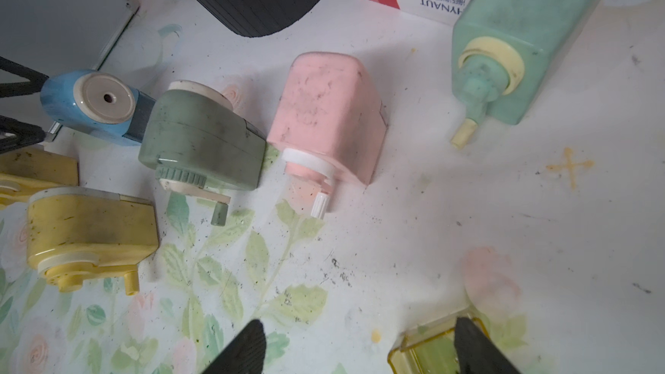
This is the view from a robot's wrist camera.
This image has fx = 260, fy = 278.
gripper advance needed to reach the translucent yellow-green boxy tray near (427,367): 1.5 in
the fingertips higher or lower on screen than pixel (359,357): higher
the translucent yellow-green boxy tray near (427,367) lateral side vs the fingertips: right
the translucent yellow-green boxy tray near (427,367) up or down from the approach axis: down
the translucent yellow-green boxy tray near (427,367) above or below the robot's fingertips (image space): below
